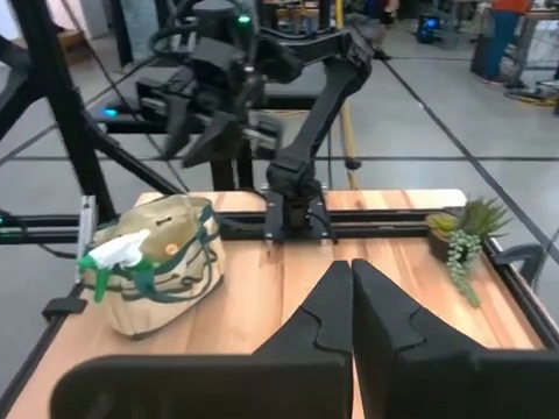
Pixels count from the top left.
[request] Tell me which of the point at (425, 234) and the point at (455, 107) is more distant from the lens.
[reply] the point at (455, 107)
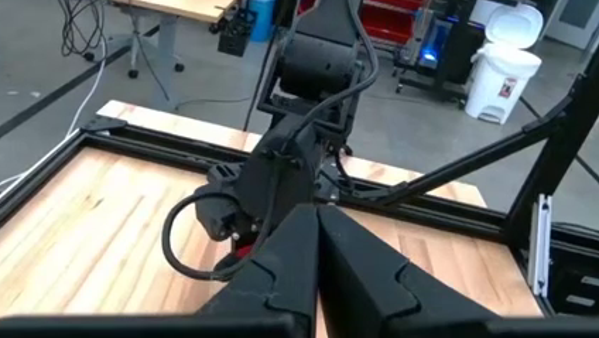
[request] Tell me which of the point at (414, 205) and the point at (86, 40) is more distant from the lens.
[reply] the point at (86, 40)
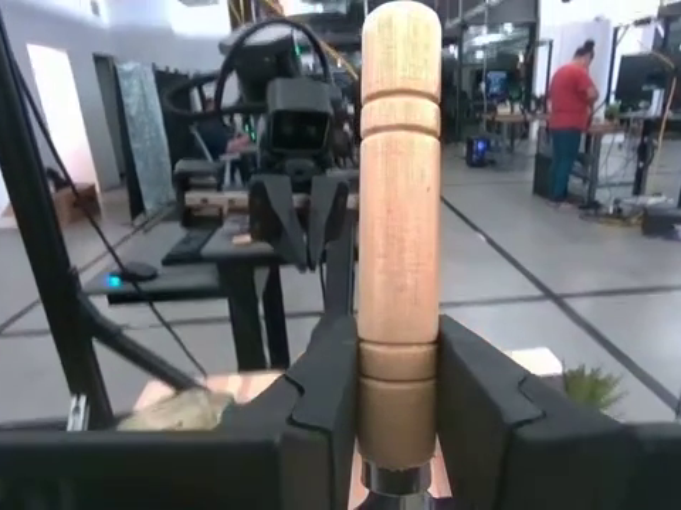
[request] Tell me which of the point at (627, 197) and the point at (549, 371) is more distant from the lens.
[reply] the point at (627, 197)
